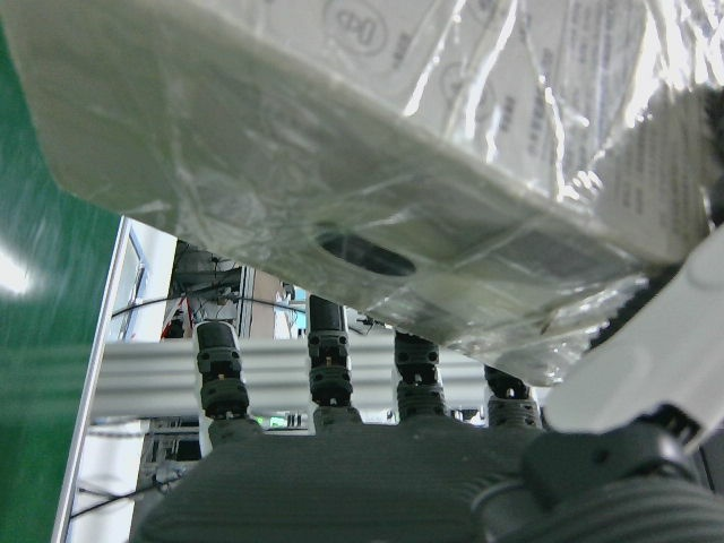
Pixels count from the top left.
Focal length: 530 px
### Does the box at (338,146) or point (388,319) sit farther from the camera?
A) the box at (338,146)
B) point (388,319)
B

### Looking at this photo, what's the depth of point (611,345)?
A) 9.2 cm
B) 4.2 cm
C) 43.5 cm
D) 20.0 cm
A

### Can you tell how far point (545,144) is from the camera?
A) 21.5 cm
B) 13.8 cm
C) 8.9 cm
C

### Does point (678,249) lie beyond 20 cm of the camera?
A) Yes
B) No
B

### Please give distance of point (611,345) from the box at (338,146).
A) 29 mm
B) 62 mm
B

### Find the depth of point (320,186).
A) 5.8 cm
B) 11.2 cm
B

